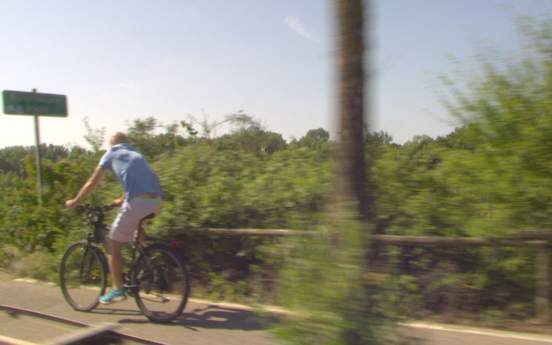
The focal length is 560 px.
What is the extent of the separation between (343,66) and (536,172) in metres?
3.13

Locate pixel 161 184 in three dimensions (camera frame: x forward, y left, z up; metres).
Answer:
(5.26, 1.06, -0.11)

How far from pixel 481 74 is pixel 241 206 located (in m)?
2.93

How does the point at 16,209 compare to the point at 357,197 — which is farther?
the point at 16,209

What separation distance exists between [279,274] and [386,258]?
3.66ft

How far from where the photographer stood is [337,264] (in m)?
5.46

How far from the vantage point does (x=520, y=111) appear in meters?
5.19

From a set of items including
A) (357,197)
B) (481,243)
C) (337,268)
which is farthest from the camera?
(337,268)

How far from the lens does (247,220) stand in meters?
6.64

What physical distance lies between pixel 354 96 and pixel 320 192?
11.4 ft

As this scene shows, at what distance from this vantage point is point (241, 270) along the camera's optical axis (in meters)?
6.66

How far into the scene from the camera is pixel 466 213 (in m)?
5.97

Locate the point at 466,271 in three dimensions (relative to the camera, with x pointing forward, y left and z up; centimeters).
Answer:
(538, -187, -94)

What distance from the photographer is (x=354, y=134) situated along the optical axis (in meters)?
2.42

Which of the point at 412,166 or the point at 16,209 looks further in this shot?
the point at 16,209

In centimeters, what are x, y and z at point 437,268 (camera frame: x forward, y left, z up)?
(569, -167, -95)

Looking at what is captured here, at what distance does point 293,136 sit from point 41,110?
3.84 meters

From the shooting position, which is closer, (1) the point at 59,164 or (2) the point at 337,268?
(2) the point at 337,268

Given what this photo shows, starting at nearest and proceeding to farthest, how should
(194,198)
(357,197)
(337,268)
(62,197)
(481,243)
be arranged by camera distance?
(357,197), (481,243), (337,268), (194,198), (62,197)

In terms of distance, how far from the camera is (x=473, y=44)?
5707mm

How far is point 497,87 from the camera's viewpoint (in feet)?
18.6

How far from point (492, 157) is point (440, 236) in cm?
88

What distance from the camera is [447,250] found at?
17.4 feet
